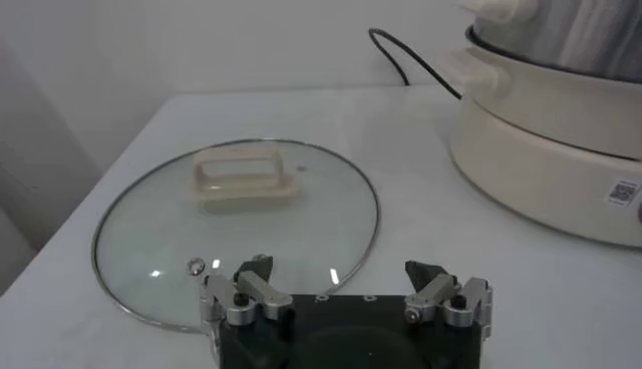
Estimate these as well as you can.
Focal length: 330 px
Distance from the cream handle at 239,178 to the spot at pixel 116,270? A rough figure will do. Reply in plain English.
Answer:
Roughly 13 centimeters in a straight line.
which of the spot at pixel 195,17 and the spot at pixel 539,144 does the camera see from farther away
Reply in plain English.
Answer:
The farther one is the spot at pixel 195,17.
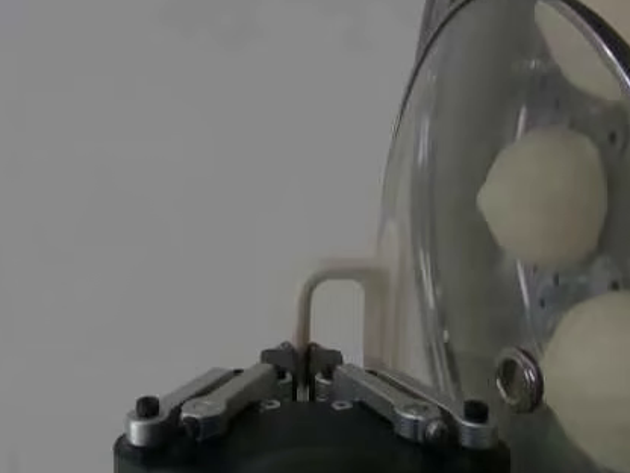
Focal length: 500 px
Distance from the spot at pixel 326,208 to the spot at pixel 31,437? A rough figure will do. Reply in plain English.
Answer:
Roughly 40 centimeters in a straight line.
